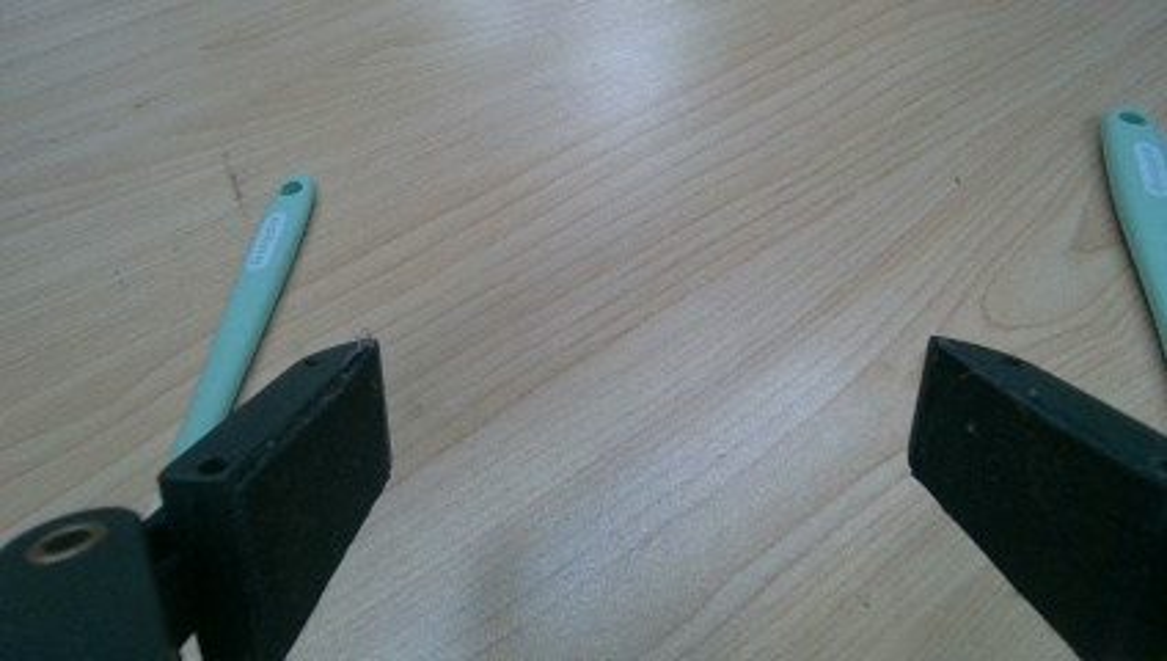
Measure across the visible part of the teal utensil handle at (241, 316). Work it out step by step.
True size ≈ 1.3 cm
Endpoints: (225, 310), (266, 327)
Size in pixels = √((266 − 225)² + (327 − 310)²) = 44 px
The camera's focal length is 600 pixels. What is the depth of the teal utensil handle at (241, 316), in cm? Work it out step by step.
Depth = focal length × true size / size in pixels = 600 × 1.3 / 44 = 17.7 cm
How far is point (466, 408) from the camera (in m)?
0.159
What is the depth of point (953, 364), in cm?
8.4
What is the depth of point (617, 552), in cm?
13.7
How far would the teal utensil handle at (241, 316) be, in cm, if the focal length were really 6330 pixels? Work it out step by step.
Depth = focal length × true size / size in pixels = 6330 × 1.3 / 44 = 187.0 cm
